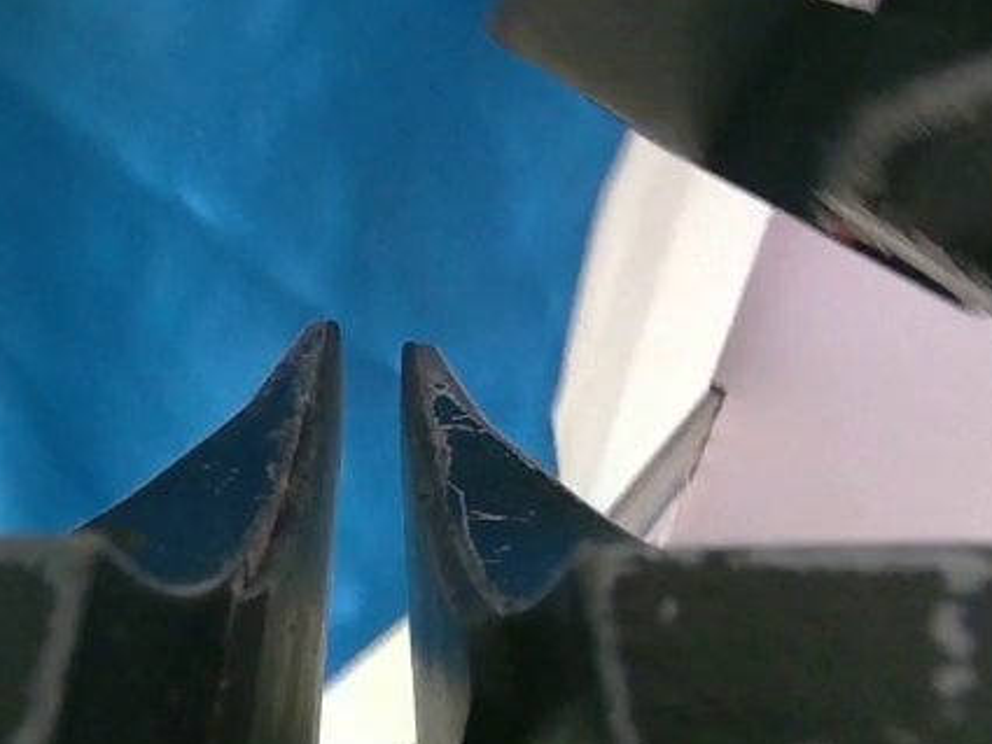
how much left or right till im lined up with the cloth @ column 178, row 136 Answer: 3.0 cm to the left
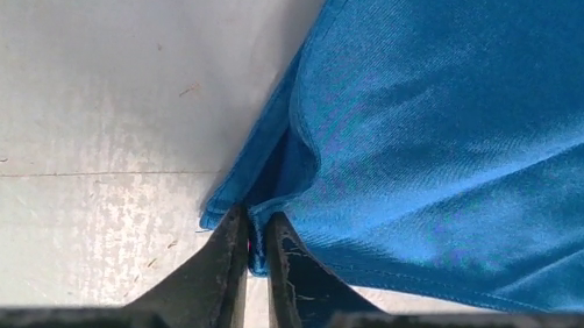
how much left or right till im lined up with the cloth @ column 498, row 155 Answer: 7.4 cm to the right
